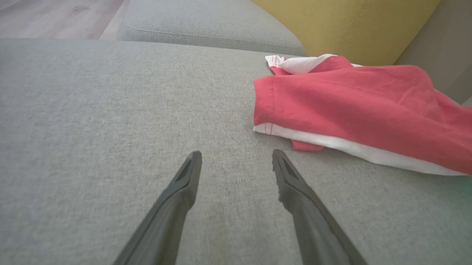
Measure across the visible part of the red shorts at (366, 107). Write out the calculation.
True size ≈ 8.7 cm
Edges: (357, 156), (374, 66)
Size in pixels = sqrt((374 - 357)^2 + (156 - 66)^2) = 92 px
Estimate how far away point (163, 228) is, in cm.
6.1
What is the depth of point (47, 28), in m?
1.023
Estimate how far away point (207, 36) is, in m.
0.457
